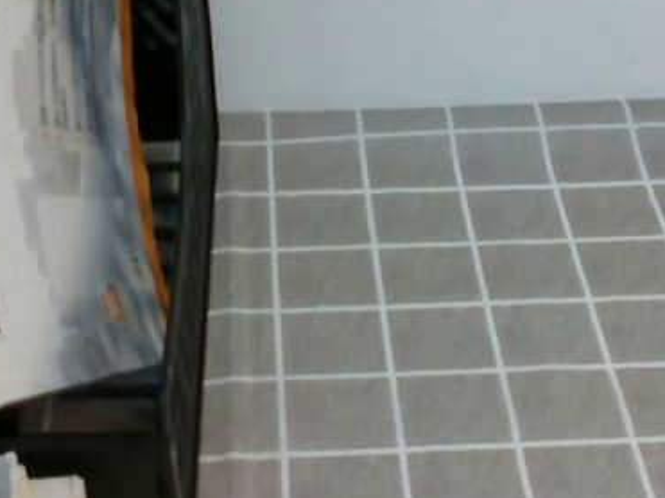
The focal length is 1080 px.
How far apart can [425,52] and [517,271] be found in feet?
0.444

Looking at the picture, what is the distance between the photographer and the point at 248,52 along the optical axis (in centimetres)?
56.9

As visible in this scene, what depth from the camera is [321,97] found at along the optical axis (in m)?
0.591

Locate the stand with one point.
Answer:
(183, 194)

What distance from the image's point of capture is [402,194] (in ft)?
1.804

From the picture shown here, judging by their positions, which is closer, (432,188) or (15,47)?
(15,47)

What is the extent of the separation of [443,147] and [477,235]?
6.6 cm

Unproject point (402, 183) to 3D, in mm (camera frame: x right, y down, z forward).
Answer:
(36, -33, 555)

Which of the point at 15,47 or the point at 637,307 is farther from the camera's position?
the point at 637,307

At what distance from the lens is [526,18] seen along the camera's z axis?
0.569 meters

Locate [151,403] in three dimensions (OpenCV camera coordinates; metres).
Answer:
(-0.076, 0.065, 0.454)

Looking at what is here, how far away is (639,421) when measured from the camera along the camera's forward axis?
1.497ft

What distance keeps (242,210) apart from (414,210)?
0.086 m

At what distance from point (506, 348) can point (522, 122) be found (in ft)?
0.521

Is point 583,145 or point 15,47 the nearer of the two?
point 15,47

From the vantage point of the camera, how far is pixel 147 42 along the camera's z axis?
1.747 feet

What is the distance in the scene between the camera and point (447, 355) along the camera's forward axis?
0.479 meters

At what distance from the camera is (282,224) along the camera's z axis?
532 millimetres
